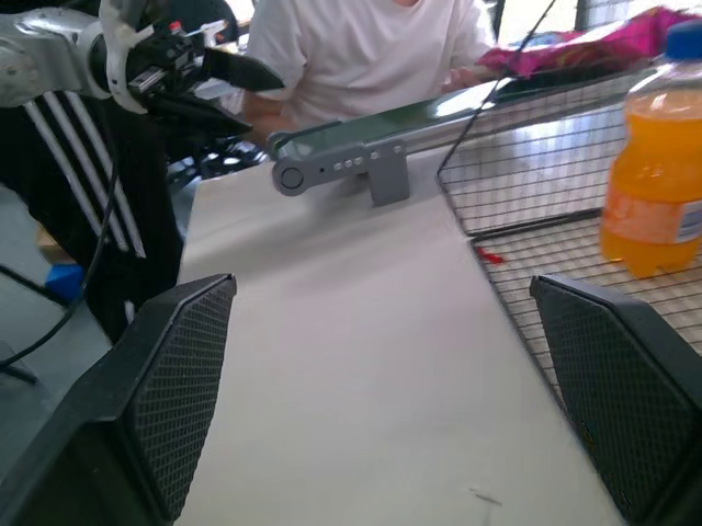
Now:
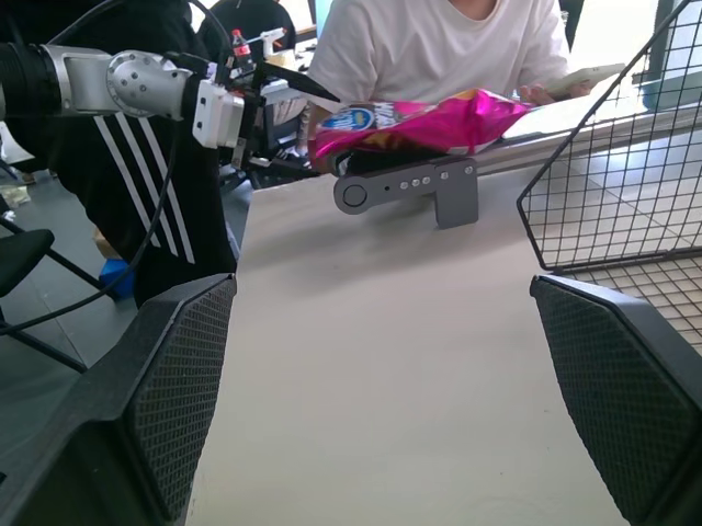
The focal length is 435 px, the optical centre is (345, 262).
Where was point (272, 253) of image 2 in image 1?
[218, 240]
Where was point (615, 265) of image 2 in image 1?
[528, 228]
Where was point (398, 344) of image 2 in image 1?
[338, 312]
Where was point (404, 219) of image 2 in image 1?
[342, 200]
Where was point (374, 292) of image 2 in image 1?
[316, 267]
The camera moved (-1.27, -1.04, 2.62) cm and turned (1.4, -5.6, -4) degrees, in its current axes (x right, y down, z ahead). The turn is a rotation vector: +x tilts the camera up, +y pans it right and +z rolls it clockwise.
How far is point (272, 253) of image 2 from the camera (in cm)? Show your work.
Same point in image 1: (218, 240)
Lens distortion: small
With the camera's turn undone = (218, 240) rotated by (-1.4, 5.6, 4) degrees = (265, 244)
Parallax in y = 244 - 253 = -9 px, too small to triangulate
Depth ≈ 45.4 cm
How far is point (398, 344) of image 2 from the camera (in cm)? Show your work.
Same point in image 1: (338, 312)
Lens distortion: small
With the camera's turn undone = (338, 312) rotated by (-1.4, 5.6, 4) degrees = (377, 324)
Parallax in x = 377 - 398 = -21 px
Pixels from centre = 377 - 345 = 32 px
Depth = (focal length * move right - pixels from centre * move ahead) / parallax = (435 * (-1.27) - 32 * 2.62) / (-21) = (-552.45 - 83.84) / (-21) = -636.29 / (-21) = 30.3 cm
